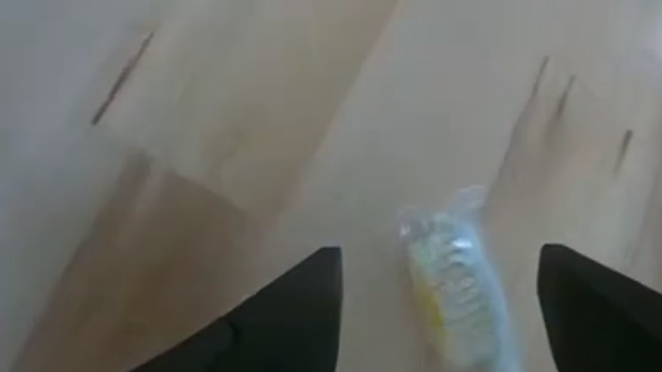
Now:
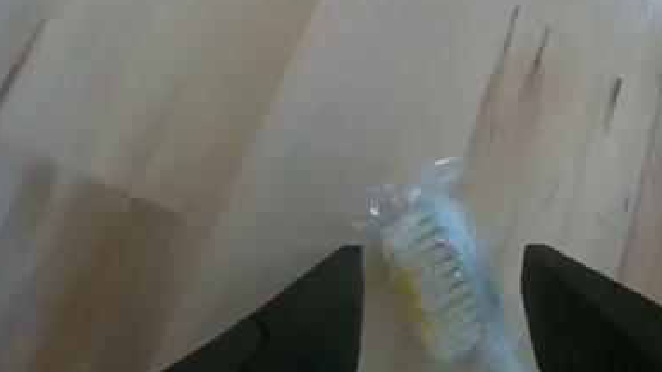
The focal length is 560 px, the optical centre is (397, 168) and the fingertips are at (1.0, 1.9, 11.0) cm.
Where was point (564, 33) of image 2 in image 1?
[586, 84]
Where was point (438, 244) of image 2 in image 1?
[458, 262]
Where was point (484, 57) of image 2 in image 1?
[513, 98]
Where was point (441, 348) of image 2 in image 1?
[456, 355]
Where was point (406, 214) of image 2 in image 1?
[432, 233]
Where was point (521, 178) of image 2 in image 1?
[539, 213]
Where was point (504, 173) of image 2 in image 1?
[524, 207]
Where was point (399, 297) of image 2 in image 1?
[421, 307]
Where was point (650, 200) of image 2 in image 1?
[649, 249]
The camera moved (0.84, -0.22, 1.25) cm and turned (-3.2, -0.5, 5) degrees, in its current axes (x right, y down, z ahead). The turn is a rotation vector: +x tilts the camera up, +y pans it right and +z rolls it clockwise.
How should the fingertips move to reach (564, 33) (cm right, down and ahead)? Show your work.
In image 1: (586, 84)
Lens distortion: small
Corrected for the turn = (586, 84) rotated by (3.2, 0.5, -5) degrees = (584, 35)
Shift in x = 584 - 564 = 20 px
Pixels from centre = 584 - 397 = 187 px
Depth = (focal length * move right - pixels from centre * move ahead) / shift = (560 * 0.84 - 187 * 1.25) / 20 = (470.4 - 233.75) / 20 = 236.65 / 20 = 11.8 cm
Right of the camera = (x - centre x) * depth / focal length = (564 - 397) * 11.8 / 560 = 3.5 cm
Down from the camera = (y - centre y) * depth / focal length = (33 - 168) * 11.8 / 560 = -2.8 cm
From the fingertips = (right, down, depth) - fingertips = (3.5, -2.8, 11.8) - (1.0, 1.9, 11.0) = (2.5, -4.7, 0.8) cm
Between the fingers? no
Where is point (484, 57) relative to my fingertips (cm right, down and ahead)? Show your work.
In image 1: (513, 98)
Lens distortion: small
Corrected for the turn = (513, 98) rotated by (3.2, 0.5, -5) degrees = (511, 56)
Shift in x = 511 - 484 = 27 px
Pixels from centre = 511 - 397 = 114 px
Depth = (focal length * move right - pixels from centre * move ahead) / shift = (560 * 0.84 - 114 * 1.25) / 27 = (470.4 - 142.5) / 27 = 327.9 / 27 = 12.1 cm
Right of the camera = (x - centre x) * depth / focal length = (484 - 397) * 12.1 / 560 = 1.9 cm
Down from the camera = (y - centre y) * depth / focal length = (57 - 168) * 12.1 / 560 = -2.4 cm
From the fingertips = (right, down, depth) - fingertips = (1.9, -2.4, 12.1) - (1.0, 1.9, 11.0) = (0.9, -4.3, 1.1) cm
Between the fingers? no
